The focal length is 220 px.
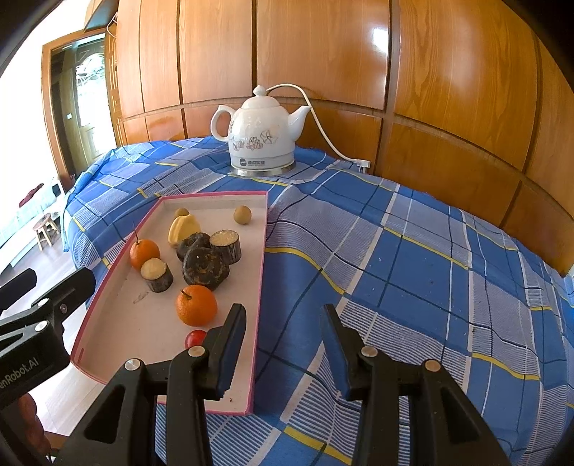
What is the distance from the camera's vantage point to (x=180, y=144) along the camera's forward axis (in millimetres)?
706

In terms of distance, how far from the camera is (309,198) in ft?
1.19

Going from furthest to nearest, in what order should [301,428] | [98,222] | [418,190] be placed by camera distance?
[418,190] → [98,222] → [301,428]

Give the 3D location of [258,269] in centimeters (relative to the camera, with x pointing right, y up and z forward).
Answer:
(-2.7, -2.1, 24.9)

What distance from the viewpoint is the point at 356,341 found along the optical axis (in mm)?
82

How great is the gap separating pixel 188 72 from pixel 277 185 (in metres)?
0.67

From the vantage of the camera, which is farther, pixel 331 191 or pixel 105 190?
pixel 105 190

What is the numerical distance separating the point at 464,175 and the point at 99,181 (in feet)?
3.47

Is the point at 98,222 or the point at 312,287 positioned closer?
the point at 312,287

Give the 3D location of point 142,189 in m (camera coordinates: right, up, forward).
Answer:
(-0.309, 0.134, 0.404)

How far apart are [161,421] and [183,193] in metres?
0.39

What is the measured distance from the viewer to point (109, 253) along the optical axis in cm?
26.9

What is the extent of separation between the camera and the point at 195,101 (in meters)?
0.65

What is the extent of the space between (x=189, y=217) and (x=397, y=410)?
29.8cm

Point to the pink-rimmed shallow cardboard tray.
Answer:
(256,285)

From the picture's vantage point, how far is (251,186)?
16.00 inches

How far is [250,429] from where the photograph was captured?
12.3 cm

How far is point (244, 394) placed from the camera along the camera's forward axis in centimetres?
14.7
